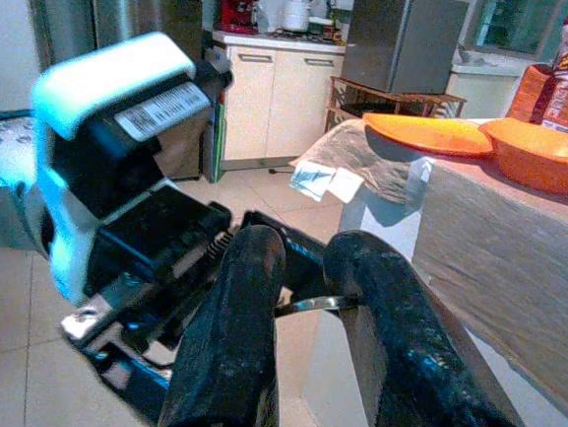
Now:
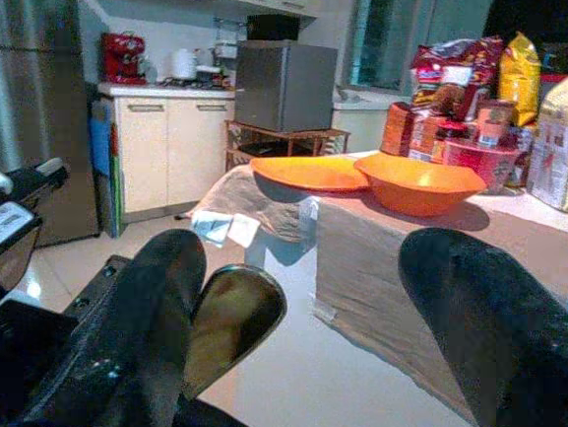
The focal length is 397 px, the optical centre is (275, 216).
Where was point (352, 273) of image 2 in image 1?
[458, 242]
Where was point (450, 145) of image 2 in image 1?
out of view
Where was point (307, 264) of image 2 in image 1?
[408, 227]
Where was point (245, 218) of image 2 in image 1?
[349, 173]
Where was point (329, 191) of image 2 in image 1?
[446, 154]
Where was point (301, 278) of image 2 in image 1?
[399, 240]
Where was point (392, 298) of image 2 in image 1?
[500, 274]
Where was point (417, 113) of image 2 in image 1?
[562, 78]
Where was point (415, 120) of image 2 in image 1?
[558, 86]
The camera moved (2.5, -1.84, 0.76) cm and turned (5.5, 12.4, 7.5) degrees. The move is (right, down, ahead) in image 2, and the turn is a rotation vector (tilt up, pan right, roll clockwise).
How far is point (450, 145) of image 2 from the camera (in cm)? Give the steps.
In image 1: out of view, so can't triangulate
Estimated depth ≈ 75.0 cm
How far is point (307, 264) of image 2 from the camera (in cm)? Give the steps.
In image 1: (408, 227)
Lens distortion: small
With the camera's turn undone = (408, 227) rotated by (-5.5, -12.4, -7.5) degrees = (321, 253)
Shift in x = 321 − 307 = 14 px
Pixels from centre = 321 − 275 = 46 px
Depth = (focal length × move right − pixels from centre × move ahead) ÷ shift = (397 × 2.5 − 46 × 0.76) ÷ 14 = (992.5 − 34.96) ÷ 14 = 957.54 ÷ 14 = 68.4 cm
